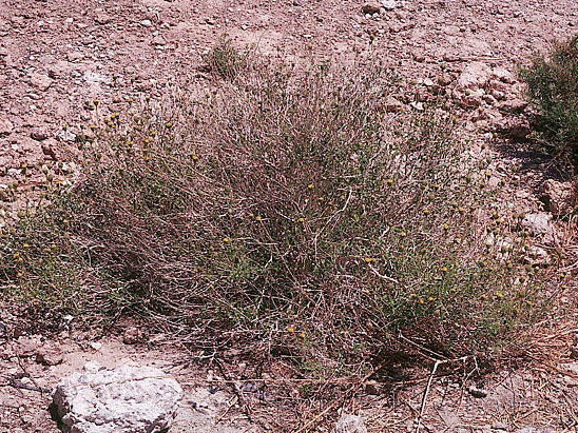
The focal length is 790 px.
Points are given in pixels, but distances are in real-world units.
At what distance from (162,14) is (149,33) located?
217 millimetres

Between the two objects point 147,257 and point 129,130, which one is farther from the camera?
point 129,130

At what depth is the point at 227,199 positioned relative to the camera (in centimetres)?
353

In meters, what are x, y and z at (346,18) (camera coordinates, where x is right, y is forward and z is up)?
(0.39, 5.41, 1.35)

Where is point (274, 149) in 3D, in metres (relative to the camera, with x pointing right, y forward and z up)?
(-0.06, 3.66, 0.31)

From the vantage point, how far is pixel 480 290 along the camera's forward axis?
10.5 feet

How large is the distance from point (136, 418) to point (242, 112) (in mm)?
1588

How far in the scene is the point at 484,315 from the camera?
10.2ft

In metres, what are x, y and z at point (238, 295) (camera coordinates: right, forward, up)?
(-0.22, 3.46, -0.35)

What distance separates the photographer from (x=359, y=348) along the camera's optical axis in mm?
3196

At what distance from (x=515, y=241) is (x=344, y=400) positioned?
103 cm

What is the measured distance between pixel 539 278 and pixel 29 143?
2776mm

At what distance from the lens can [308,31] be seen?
17.3 feet

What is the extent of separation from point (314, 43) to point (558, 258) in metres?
2.22

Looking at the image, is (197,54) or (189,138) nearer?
(189,138)

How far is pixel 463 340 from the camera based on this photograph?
126 inches

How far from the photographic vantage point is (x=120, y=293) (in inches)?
141

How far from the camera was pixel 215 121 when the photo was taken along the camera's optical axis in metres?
3.88

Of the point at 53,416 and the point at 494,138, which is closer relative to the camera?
the point at 53,416

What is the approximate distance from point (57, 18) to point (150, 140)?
1876 mm

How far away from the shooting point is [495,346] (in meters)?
3.14

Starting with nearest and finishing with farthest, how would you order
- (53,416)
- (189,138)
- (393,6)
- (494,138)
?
(53,416) < (189,138) < (494,138) < (393,6)

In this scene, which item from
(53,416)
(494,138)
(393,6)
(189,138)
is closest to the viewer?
(53,416)
